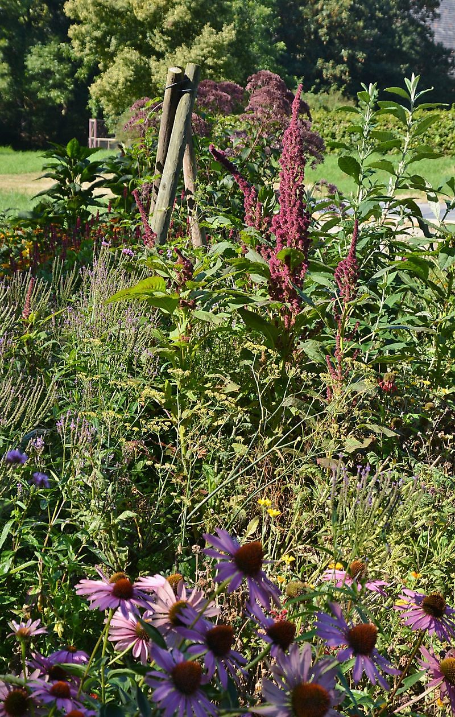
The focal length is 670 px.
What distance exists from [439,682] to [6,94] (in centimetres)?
3303

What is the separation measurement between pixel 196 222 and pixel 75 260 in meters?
0.81

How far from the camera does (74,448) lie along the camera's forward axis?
200 centimetres

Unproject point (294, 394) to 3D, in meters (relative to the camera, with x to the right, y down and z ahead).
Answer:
(0.26, 0.14, 2.62)

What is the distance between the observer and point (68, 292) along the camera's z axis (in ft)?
11.0

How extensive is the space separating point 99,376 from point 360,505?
3.57ft

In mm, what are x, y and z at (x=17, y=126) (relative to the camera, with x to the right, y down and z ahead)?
(-9769, -10800, 31250)

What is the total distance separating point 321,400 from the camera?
7.91 ft

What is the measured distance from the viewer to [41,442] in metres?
2.00

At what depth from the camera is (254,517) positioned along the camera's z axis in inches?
95.3

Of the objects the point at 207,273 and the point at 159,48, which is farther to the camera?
the point at 159,48

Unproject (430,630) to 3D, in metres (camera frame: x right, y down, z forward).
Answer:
(0.52, 0.70, 1.73)

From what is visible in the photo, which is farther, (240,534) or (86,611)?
(240,534)

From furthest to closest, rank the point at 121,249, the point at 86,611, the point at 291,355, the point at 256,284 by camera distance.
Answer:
1. the point at 121,249
2. the point at 256,284
3. the point at 291,355
4. the point at 86,611

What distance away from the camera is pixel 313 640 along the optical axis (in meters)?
1.61

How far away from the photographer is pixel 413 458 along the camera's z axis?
2627mm

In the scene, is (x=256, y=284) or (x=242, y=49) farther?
(x=242, y=49)

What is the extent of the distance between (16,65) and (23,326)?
107 feet

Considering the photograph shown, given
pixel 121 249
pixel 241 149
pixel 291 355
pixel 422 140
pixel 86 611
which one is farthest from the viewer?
pixel 422 140

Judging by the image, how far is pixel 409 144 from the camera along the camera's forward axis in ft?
12.1

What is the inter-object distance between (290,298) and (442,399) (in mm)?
850

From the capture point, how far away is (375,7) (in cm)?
3712

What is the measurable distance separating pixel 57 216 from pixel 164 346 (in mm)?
2791
